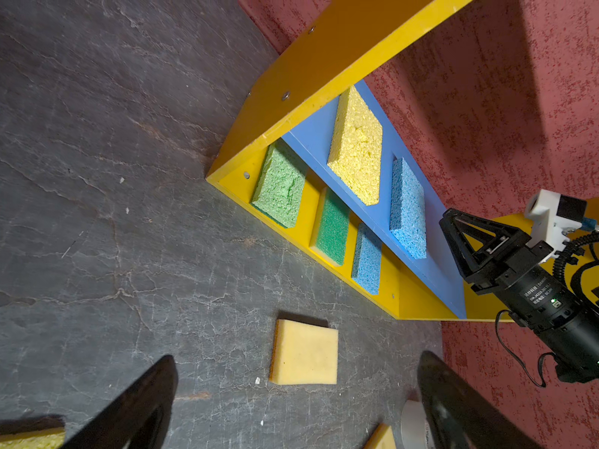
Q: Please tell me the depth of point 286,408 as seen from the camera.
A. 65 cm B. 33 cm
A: B.
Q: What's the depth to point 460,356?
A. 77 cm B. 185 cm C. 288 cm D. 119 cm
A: A.
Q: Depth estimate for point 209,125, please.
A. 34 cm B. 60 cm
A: A.
